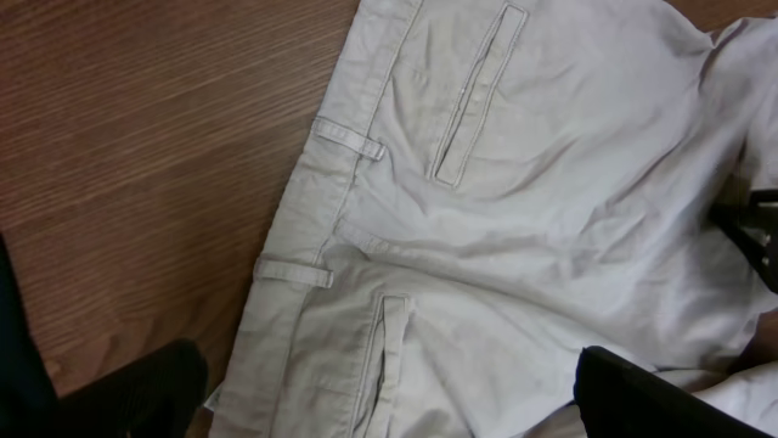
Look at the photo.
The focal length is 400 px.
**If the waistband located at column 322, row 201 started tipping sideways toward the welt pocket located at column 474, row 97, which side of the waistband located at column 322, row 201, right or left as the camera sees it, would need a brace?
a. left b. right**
b. right

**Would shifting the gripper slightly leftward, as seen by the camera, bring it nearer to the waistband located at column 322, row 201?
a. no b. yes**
b. yes

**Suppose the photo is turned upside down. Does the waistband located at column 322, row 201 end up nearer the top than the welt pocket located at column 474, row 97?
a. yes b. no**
a. yes

